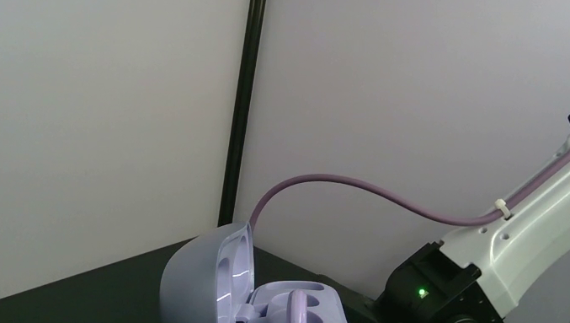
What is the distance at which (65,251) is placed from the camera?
658 mm

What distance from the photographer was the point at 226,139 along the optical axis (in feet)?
3.107

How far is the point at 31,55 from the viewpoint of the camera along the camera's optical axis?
21.28 inches

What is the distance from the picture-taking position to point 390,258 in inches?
30.51

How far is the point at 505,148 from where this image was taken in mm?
645

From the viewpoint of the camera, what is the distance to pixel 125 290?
66.0 cm

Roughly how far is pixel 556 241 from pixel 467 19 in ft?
1.691

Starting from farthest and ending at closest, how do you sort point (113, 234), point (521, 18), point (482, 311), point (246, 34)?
point (246, 34), point (113, 234), point (521, 18), point (482, 311)

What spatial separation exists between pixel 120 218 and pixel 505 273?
0.683m

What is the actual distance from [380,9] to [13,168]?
710 mm

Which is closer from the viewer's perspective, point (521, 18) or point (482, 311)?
point (482, 311)

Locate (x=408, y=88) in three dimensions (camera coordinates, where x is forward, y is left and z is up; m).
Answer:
(0.728, -0.249, 0.147)

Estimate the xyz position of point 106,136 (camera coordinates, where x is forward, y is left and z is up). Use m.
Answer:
(0.670, 0.323, 0.046)

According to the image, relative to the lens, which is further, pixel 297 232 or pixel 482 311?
pixel 297 232

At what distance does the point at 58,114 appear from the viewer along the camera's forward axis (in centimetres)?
59.3

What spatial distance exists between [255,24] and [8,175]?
606 mm

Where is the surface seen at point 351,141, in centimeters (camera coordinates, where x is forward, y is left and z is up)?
(80.1, -14.6, 4.4)

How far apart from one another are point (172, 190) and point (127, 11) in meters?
0.380

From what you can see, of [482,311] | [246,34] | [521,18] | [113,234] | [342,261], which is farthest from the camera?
[246,34]

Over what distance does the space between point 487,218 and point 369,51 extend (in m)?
0.545

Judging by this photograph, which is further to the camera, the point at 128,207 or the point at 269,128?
the point at 269,128

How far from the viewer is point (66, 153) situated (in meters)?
0.618

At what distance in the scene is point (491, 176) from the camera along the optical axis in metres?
0.661
